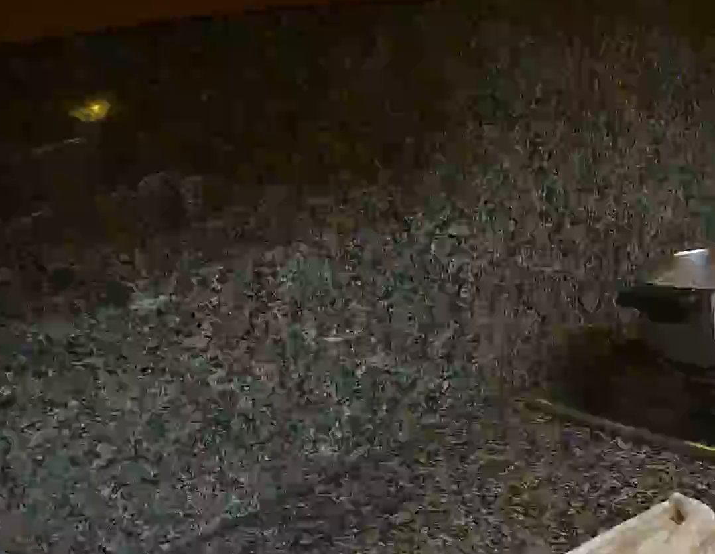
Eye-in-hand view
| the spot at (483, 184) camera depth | 75.4 centimeters |
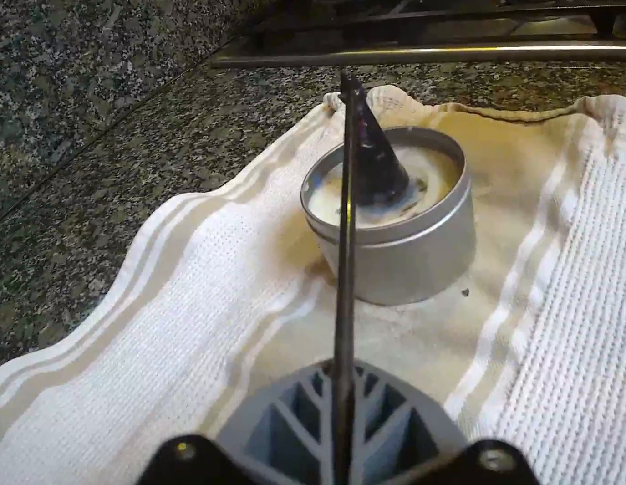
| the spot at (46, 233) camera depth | 38.9 centimeters |
